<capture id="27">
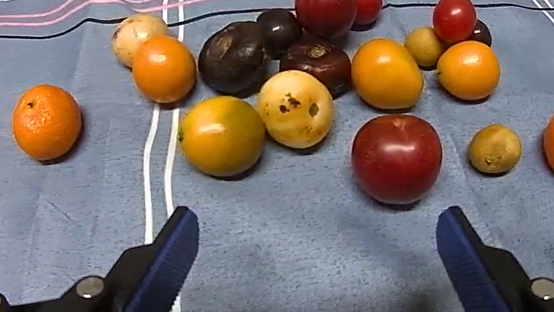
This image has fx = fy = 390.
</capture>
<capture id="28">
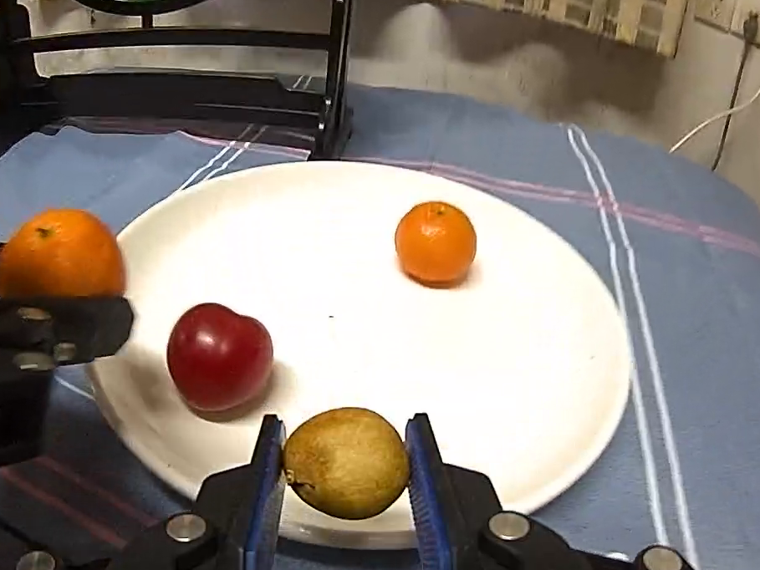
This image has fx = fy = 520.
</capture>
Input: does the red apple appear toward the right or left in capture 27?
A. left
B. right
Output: B. right
